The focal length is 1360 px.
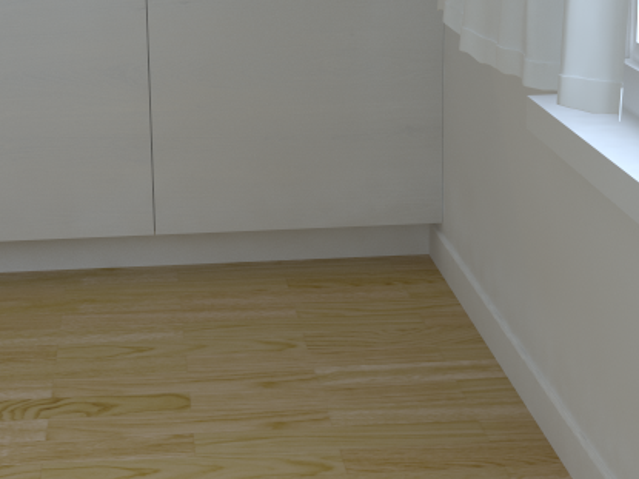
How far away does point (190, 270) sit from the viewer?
2912 mm

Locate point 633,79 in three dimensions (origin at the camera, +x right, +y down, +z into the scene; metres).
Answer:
(0.43, -0.22, 1.91)

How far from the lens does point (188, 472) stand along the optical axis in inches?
82.3

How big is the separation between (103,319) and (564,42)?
129 cm

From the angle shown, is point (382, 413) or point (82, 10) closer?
point (382, 413)

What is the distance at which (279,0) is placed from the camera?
2699 millimetres

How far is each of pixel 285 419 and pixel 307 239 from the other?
764mm

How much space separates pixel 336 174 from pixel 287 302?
290 millimetres

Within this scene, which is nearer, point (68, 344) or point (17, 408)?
point (17, 408)

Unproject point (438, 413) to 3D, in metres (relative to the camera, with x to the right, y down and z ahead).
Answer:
(0.19, 0.28, 2.29)

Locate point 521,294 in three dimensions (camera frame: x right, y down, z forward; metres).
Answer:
(0.33, 0.09, 2.33)

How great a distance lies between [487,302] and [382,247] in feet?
1.62

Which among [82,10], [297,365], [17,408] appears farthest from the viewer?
[82,10]

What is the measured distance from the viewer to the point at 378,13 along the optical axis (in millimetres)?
2733

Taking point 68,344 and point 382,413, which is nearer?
point 382,413

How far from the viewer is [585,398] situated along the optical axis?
2.03m

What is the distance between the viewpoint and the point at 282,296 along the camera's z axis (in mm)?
2772

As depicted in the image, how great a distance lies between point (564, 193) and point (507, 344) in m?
0.43

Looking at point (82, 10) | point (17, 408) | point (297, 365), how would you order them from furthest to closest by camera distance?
point (82, 10), point (297, 365), point (17, 408)

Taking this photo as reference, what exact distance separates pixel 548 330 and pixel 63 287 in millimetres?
1082

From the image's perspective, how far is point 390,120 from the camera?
2.81m

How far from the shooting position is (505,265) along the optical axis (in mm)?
2415

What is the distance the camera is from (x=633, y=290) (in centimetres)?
180
